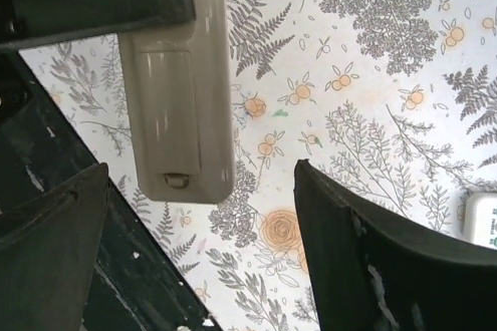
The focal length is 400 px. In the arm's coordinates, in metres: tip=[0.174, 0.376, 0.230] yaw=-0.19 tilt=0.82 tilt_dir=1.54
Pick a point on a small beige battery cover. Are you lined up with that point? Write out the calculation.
Small beige battery cover: at (175, 66)
Going straight down, the gripper lands at: (214, 158)
Error right in the image ~ -0.015 m
Error up in the image ~ 0.041 m
Image right, in the arm's axes = (cos(yaw), sin(yaw)) = (cos(-0.19), sin(-0.19)) = (0.982, -0.189)
Image up, in the arm's axes = (-sin(yaw), cos(yaw)) = (0.189, 0.982)
Move = error right * image right + error up * image up = -0.015 * (0.982, -0.189) + 0.041 * (0.189, 0.982) = (-0.007, 0.043) m
Goal = tip + move = (0.174, 0.376) + (-0.007, 0.043) = (0.167, 0.419) m
Length of the move = sqrt((-0.007)**2 + 0.043**2) = 0.044 m
Lined up (within 0.02 m)? 0.044 >= 0.02, so no
